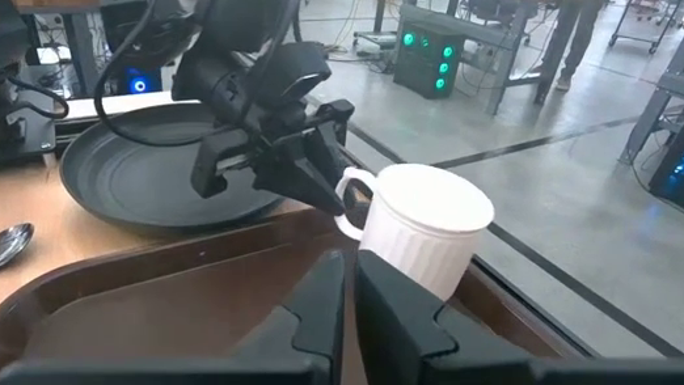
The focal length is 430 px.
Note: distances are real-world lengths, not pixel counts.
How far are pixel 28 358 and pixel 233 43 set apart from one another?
11.20 inches

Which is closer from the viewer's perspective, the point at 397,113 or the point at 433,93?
the point at 397,113

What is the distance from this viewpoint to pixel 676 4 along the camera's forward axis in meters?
4.740

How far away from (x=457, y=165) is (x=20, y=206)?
2.509 m

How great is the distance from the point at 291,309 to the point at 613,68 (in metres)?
5.843

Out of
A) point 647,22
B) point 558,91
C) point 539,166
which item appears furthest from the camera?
point 647,22

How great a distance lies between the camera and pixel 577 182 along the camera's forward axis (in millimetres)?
2653

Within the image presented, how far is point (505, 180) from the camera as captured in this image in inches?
101.37

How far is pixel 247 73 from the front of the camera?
1.230ft

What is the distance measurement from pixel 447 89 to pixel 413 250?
3.628 metres

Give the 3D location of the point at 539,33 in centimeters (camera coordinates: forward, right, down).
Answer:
(391.4, 174.3, -141.0)

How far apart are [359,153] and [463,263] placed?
236.6cm

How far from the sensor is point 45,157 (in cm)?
45.8

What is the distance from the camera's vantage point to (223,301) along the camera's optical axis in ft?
1.075

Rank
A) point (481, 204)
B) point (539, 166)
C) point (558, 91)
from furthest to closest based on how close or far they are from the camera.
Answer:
point (558, 91) → point (539, 166) → point (481, 204)

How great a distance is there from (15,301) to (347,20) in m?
5.430

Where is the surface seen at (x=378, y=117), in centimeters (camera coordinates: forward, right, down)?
(322.1, 26.3, -56.0)

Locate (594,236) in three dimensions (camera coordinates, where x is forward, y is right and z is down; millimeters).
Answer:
(2175, 1243, 219)

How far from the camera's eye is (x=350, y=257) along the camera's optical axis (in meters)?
0.390

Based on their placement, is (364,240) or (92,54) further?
(92,54)

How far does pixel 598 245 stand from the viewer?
2.111 m

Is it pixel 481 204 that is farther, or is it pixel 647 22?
pixel 647 22

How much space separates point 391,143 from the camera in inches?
112.03
